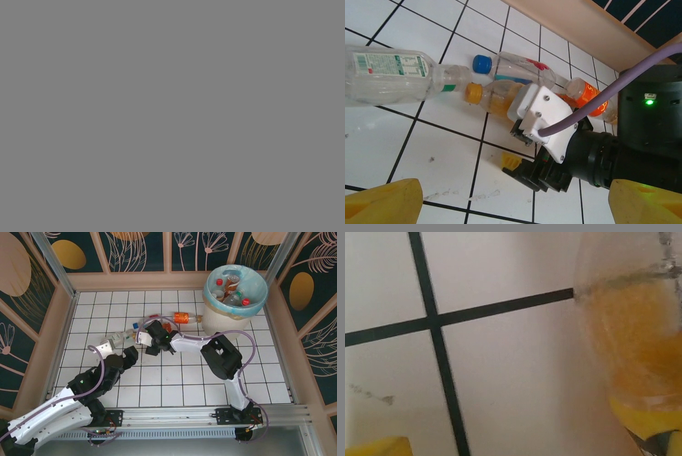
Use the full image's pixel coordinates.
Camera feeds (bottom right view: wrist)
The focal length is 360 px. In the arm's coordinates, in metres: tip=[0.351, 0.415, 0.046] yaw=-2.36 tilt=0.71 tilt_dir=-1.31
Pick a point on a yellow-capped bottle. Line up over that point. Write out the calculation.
Yellow-capped bottle: at (676, 306)
Spot straight below the gripper: (503, 435)
Gap right in the image ≈ 0.026 m
Gap up in the image ≈ 0.036 m
Image right, in the arm's axes = (cos(yaw), sin(yaw)) = (cos(-2.36), sin(-2.36)) = (-0.710, -0.704)
Image up, in the arm's axes = (-sin(yaw), cos(yaw)) = (0.704, -0.710)
Move = gap right × image right + gap up × image up = 0.026 × (-0.710, -0.704) + 0.036 × (0.704, -0.710) = (0.007, -0.044) m
Goal = tip + move = (0.351, 0.415) + (0.007, -0.044) = (0.358, 0.371) m
Distance to move = √(0.007² + (-0.044)²) = 0.045 m
Already lined up (within 0.02 m)? 0.045 ≥ 0.02, so no
